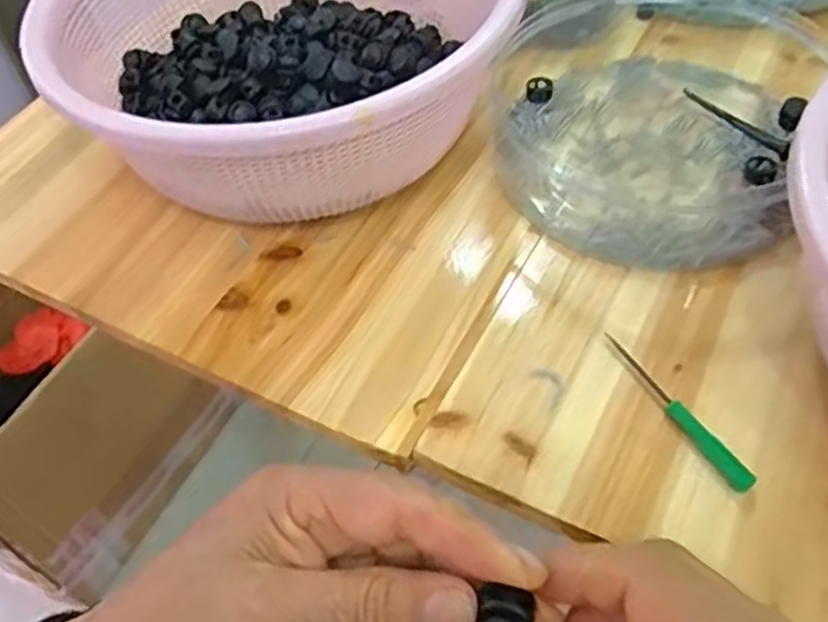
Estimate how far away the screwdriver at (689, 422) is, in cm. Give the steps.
Edges: (603, 334), (754, 484)
True size across the view ≈ 10.0 cm
Apparent size = √((754 − 603)² + (484 − 334)²) = 213 px
Focal length ≈ 790 px
Depth = focal length × true size ÷ apparent size = 790 × 10.0 ÷ 213 = 37.1 cm
